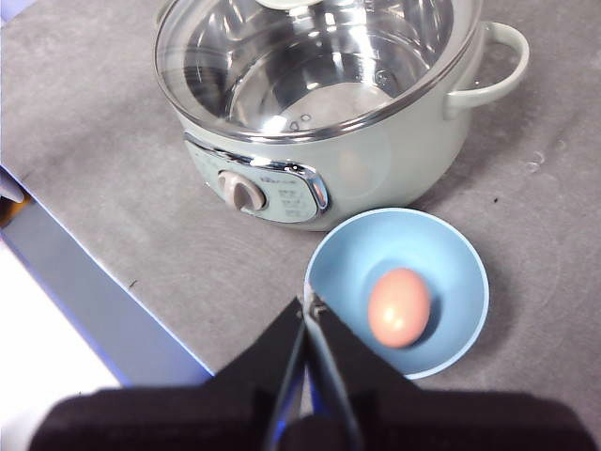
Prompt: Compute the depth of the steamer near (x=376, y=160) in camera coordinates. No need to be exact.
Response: 11 in.

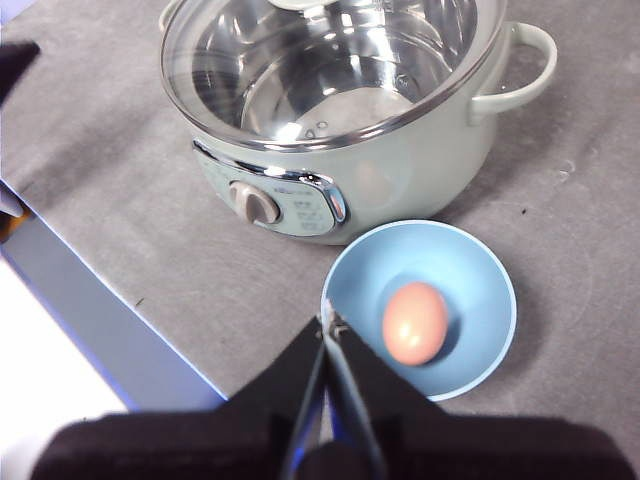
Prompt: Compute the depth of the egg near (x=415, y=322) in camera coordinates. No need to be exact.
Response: 12 in.

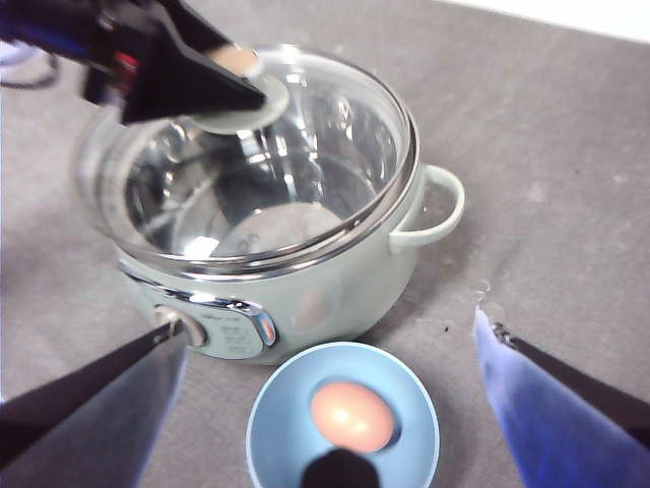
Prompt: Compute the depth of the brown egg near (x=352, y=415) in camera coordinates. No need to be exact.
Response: 12 in.

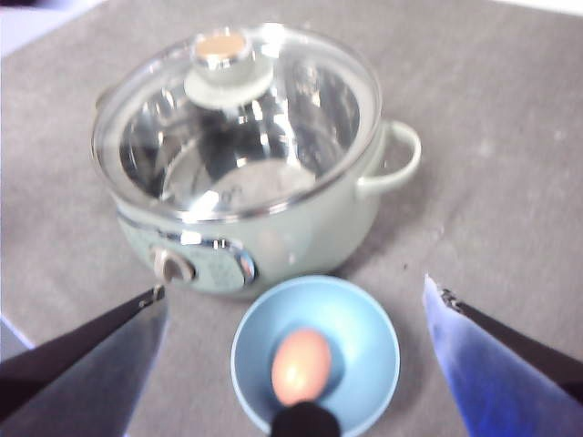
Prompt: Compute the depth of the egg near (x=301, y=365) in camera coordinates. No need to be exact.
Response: 12 in.

